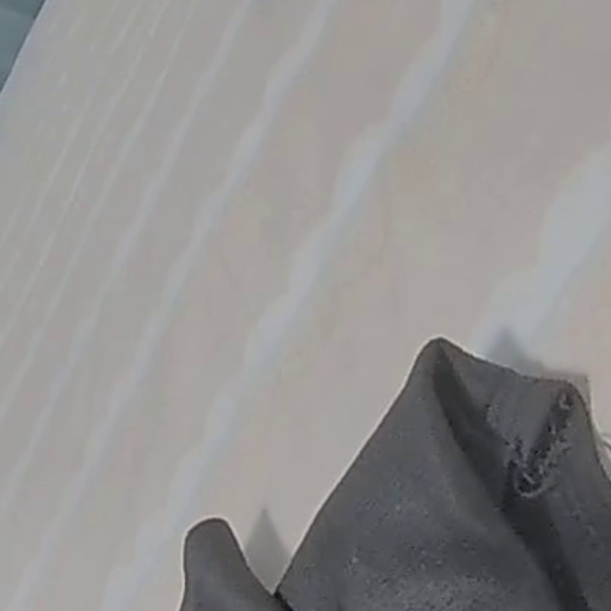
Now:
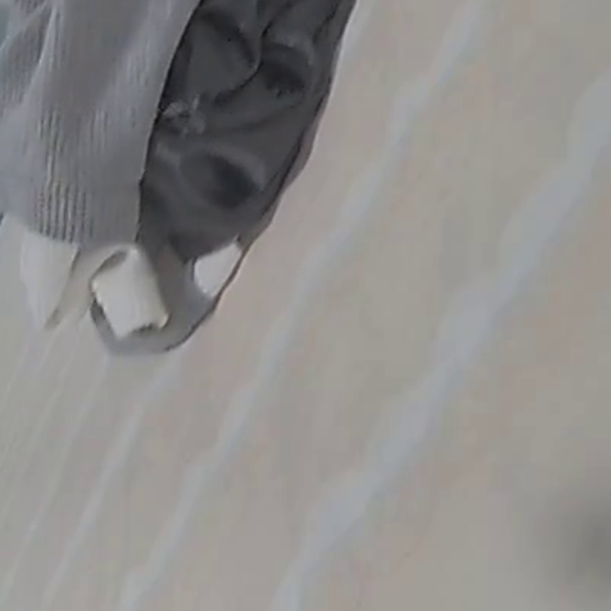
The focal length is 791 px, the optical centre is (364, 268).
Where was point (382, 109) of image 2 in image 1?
out of view
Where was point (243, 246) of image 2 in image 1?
out of view
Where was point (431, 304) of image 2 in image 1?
out of view
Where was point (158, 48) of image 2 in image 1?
out of view
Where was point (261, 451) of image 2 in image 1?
out of view
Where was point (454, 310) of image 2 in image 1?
out of view
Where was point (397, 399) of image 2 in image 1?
out of view
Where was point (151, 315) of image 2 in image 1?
out of view
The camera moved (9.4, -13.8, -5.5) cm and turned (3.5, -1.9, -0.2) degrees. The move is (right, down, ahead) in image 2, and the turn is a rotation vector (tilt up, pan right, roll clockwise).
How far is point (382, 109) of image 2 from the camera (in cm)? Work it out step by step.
Match in image 1: out of view, so can't triangulate
Depth by eye ≈ 25.0 cm
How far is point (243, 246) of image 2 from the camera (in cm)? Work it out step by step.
Match in image 1: out of view, so can't triangulate
Depth by eye ≈ 30.1 cm
